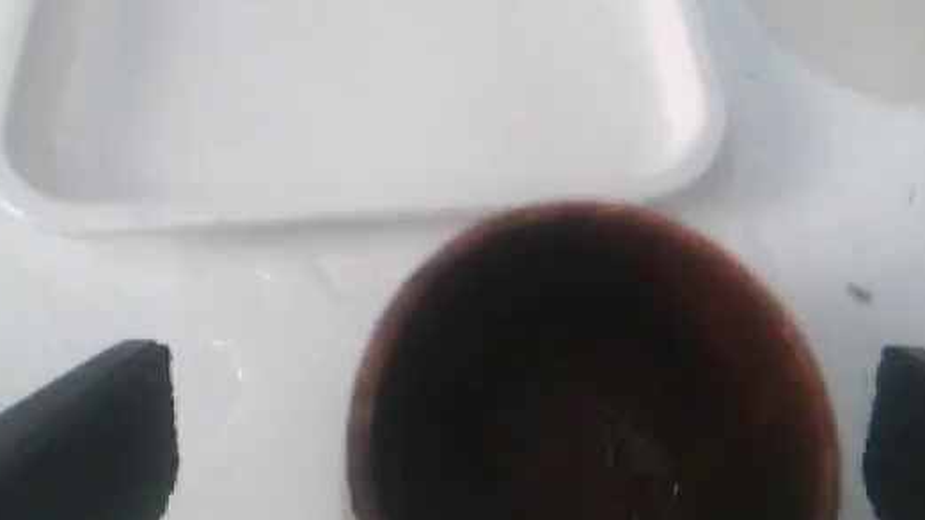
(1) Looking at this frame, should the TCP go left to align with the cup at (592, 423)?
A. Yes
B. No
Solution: B. No
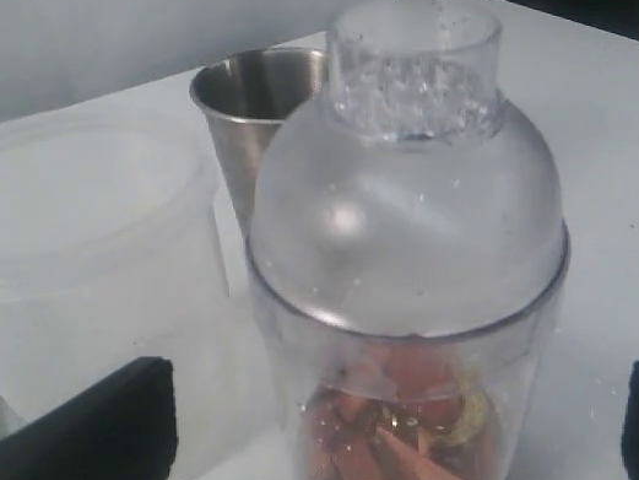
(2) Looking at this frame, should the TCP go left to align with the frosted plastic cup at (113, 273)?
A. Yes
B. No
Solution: A. Yes
